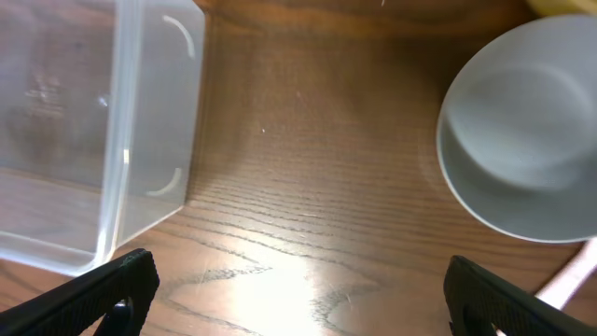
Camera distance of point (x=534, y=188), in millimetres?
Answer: It's roughly 203 mm from the lens.
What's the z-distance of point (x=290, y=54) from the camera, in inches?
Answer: Maybe 8.8 in.
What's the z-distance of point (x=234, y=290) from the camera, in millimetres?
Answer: Maybe 254 mm.
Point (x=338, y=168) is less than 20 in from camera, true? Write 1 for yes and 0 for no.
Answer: 1
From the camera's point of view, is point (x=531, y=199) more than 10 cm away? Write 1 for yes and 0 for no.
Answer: 1
